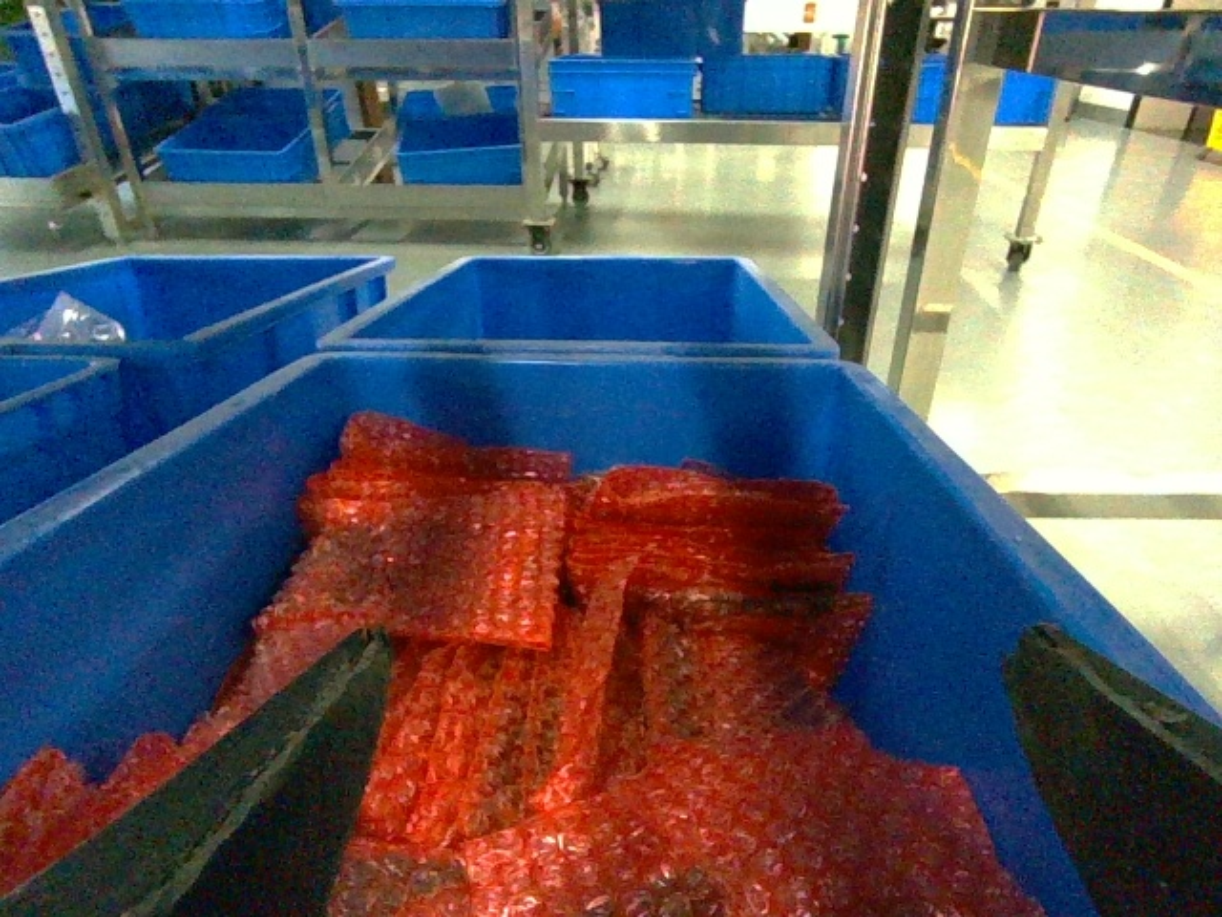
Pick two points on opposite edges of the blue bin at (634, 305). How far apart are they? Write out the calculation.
Physical span ≈ 34.6 cm
Edge pixels: (389, 302), (801, 308)
Apparent span = √((801 - 389)² + (308 - 302)²) = 412 px
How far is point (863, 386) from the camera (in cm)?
43.3
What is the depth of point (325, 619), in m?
0.34
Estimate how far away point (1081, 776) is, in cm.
8.7
